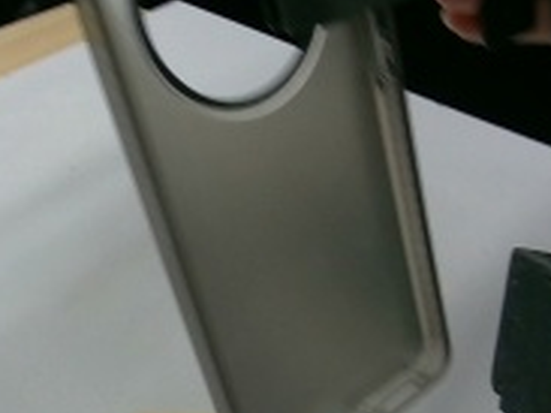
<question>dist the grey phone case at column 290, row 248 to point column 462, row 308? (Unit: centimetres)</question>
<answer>19.8 centimetres</answer>
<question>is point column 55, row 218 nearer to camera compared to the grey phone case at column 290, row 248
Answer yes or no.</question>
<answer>no</answer>
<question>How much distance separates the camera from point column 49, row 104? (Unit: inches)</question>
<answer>16.9 inches</answer>
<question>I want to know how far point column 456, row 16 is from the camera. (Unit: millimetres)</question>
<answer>207 millimetres</answer>
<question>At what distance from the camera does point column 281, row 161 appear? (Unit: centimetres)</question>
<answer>16.7 centimetres</answer>
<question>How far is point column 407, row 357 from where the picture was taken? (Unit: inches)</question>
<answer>8.3 inches</answer>
